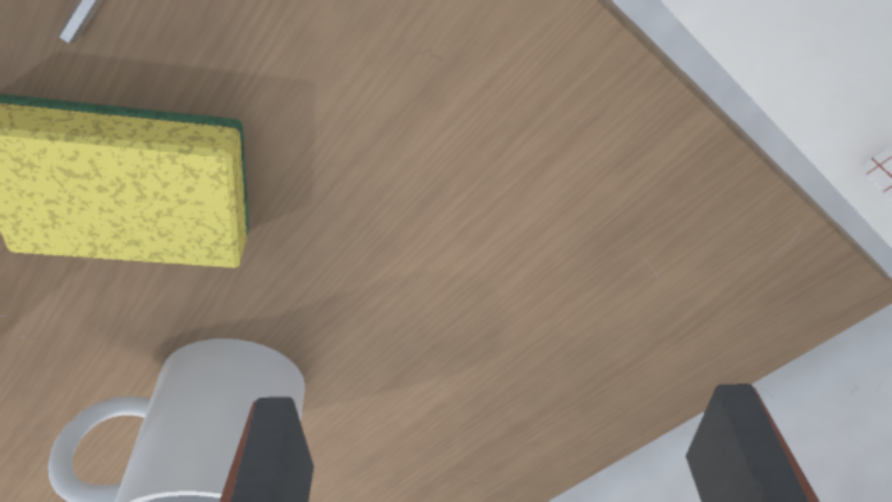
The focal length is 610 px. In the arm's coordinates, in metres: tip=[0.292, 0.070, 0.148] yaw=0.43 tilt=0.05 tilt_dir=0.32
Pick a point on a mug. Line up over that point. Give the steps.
Mug: pixel (181, 424)
Going straight down, the gripper lands at: (446, 69)
Offset right in the picture ≈ -0.132 m
Offset up in the picture ≈ -0.145 m
Picture right, in the arm's axes = (cos(yaw), sin(yaw)) = (cos(0.43), sin(0.43)) = (0.909, 0.417)
Picture up, in the arm's axes = (-sin(yaw), cos(yaw)) = (-0.417, 0.909)
Move = offset right · picture right + offset up · picture up = -0.132 · (0.909, 0.417) + (-0.145) · (-0.417, 0.909) = (-0.060, -0.187) m
New position = tip + move = (0.292, 0.070) + (-0.060, -0.187) = (0.232, -0.117) m
Length of the move = √((-0.060)² + (-0.187)²) = 0.196 m
Lined up before moving (within 0.02 m)? 0.196 ≥ 0.02, so no
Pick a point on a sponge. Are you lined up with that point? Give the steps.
Sponge: pixel (121, 183)
Going straight down, the gripper lands at: (446, 69)
Offset right in the picture ≈ -0.124 m
Offset up in the picture ≈ -0.027 m
Picture right, in the arm's axes = (cos(yaw), sin(yaw)) = (cos(0.43), sin(0.43)) = (0.909, 0.417)
Picture up, in the arm's axes = (-sin(yaw), cos(yaw)) = (-0.417, 0.909)
Move = offset right · picture right + offset up · picture up = -0.124 · (0.909, 0.417) + (-0.027) · (-0.417, 0.909) = (-0.101, -0.076) m
New position = tip + move = (0.292, 0.070) + (-0.101, -0.076) = (0.191, -0.006) m
Length of the move = √((-0.101)² + (-0.076)²) = 0.126 m
Lined up (within 0.02 m)? 0.126 ≥ 0.02, so no
